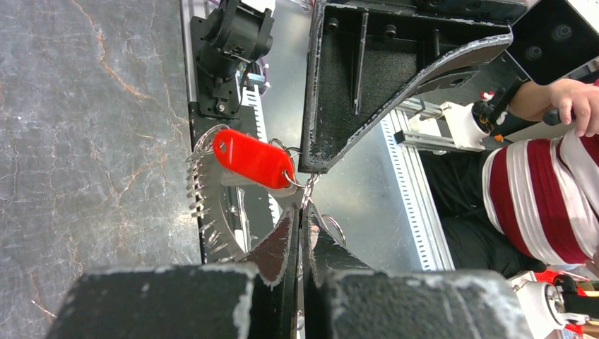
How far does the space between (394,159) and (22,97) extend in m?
0.676

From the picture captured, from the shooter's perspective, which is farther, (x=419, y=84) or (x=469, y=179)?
(x=469, y=179)

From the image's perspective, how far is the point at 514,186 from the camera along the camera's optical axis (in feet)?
2.631

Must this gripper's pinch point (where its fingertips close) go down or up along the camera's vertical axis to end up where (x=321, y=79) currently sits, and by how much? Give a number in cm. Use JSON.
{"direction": "up", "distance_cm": 6.4}

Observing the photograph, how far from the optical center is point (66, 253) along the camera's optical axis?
330mm

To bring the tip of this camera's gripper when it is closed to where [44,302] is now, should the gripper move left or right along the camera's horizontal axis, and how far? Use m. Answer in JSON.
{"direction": "left", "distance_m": 0.262}

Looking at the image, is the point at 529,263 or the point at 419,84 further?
the point at 529,263

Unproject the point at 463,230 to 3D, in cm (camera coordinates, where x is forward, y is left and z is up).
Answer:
(83.4, -43.8, -16.5)

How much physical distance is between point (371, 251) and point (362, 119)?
19.05 inches

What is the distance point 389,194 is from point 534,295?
45.7 centimetres

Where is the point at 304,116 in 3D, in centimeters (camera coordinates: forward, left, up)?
(15.0, 0.0, 2.6)

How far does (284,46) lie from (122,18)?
12.12 inches

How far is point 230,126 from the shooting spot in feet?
1.665

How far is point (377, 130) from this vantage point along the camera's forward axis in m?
0.743

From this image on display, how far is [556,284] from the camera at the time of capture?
769 mm

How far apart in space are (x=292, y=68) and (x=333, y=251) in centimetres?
61.1

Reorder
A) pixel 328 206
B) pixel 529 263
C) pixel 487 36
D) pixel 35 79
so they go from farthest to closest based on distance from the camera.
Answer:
pixel 529 263 → pixel 328 206 → pixel 35 79 → pixel 487 36

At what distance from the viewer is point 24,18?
15.33 inches

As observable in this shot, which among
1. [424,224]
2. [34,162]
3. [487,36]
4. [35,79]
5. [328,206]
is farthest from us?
[424,224]

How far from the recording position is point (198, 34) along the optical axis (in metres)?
0.524

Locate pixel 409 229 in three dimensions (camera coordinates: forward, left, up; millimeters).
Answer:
(679, -234, -132)

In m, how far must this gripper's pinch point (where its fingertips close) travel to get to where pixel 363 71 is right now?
0.075

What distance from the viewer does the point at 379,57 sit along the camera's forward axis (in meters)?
0.155

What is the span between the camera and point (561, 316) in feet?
2.401

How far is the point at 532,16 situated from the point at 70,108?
47.4 cm

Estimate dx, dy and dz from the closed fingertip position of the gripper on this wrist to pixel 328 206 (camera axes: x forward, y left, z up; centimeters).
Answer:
(41.7, -4.6, -4.8)

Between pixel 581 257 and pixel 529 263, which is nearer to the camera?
pixel 581 257
